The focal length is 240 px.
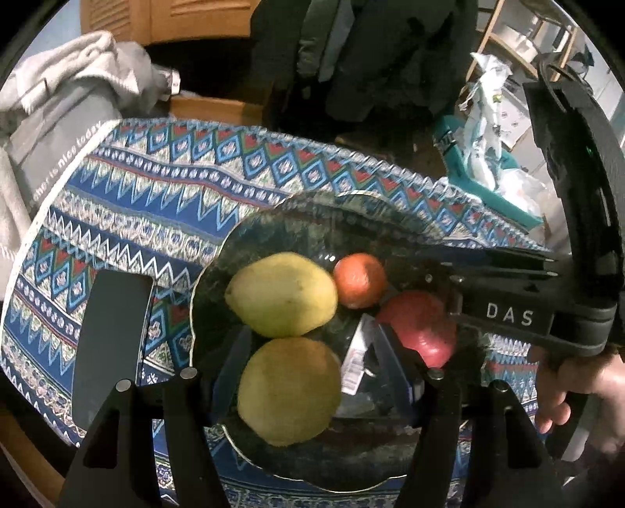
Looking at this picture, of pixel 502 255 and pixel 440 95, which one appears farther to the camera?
pixel 440 95

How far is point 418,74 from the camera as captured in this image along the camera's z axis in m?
0.365

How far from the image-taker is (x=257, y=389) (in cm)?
11.6

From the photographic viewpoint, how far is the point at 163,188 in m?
0.215

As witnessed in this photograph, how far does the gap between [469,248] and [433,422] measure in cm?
14.4

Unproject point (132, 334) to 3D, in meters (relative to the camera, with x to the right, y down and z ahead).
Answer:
(-0.151, 0.060, 0.155)

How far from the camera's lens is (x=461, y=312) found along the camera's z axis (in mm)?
77

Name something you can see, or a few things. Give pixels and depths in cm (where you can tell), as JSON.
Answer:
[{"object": "small orange fruit", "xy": [359, 279], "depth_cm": 18.6}, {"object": "dark glass plate", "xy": [297, 219]}, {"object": "red apple", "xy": [420, 326], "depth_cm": 15.6}]

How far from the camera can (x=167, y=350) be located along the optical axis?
0.537 feet

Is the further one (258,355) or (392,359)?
(258,355)

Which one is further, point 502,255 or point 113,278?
point 113,278

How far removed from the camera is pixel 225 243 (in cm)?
17.0

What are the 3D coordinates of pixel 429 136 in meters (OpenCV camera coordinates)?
(0.298, -0.320, 0.489)

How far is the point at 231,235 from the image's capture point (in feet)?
0.571

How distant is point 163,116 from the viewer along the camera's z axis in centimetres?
52.7

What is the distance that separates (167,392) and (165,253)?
0.561ft

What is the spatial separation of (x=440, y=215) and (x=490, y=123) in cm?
32.9

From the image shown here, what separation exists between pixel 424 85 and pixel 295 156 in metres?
0.399
